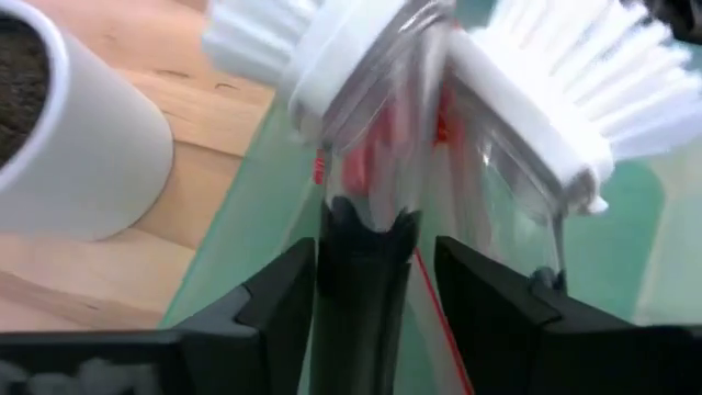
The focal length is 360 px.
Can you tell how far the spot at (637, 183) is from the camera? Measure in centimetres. About 17.9 cm from the camera.
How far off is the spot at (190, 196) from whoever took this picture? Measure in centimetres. 19.3 cm or so.
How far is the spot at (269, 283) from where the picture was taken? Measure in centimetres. 7.5 cm.
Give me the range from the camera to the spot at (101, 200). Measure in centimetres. That's 16.2 cm.
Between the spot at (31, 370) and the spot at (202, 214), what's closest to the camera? The spot at (31, 370).
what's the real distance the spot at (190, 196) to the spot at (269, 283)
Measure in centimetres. 13.9 cm or so.
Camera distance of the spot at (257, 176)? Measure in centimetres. 18.9 cm or so.
